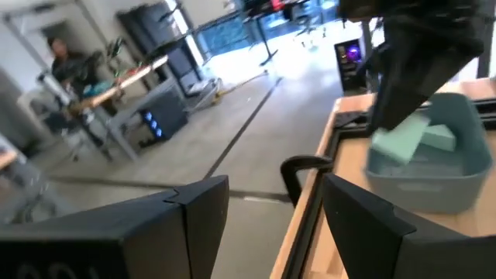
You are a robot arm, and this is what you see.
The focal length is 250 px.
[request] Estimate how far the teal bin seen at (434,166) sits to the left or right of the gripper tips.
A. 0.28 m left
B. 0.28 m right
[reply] B
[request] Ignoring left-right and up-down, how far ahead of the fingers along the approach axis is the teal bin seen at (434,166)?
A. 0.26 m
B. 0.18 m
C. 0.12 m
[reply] A
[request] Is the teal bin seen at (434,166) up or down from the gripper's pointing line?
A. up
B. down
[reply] B
